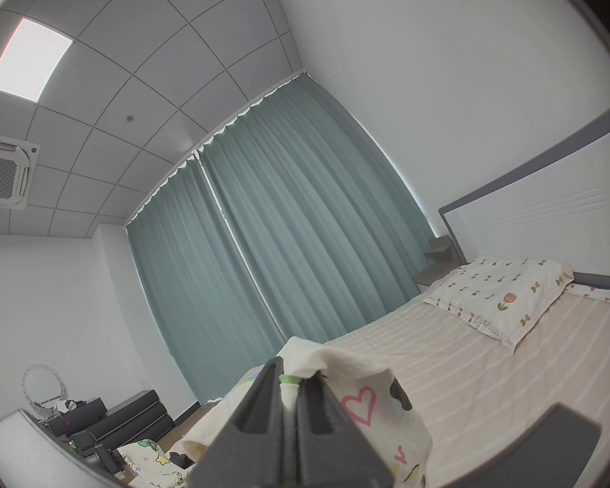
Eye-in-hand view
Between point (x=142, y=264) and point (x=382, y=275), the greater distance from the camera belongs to point (x=142, y=264).
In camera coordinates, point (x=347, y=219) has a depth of 1.68 m.
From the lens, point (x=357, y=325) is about 1.59 m away.
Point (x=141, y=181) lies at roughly 1.89 m from the camera.
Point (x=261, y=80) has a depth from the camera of 1.72 m.
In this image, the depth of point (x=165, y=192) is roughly 2.13 m.
